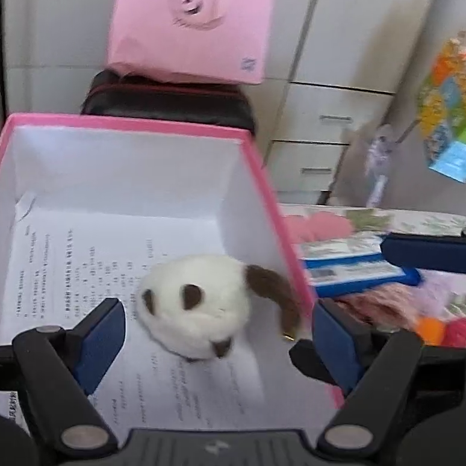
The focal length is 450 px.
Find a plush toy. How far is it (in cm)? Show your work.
Pixel: (194, 302)
Edge pixels: (203, 255), (228, 351)
Size in the image = √((228 - 203)² + (351 - 255)²) = 99 px
Physical size ≈ 6.9 cm
Depth = focal length · physical size / size in the image = 450 · 6.9 / 99 = 31.4 cm
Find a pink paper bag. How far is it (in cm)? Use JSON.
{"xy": [190, 17], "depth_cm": 82.8}
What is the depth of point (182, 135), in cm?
37.7
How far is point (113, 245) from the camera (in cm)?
39.6
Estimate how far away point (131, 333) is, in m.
0.335
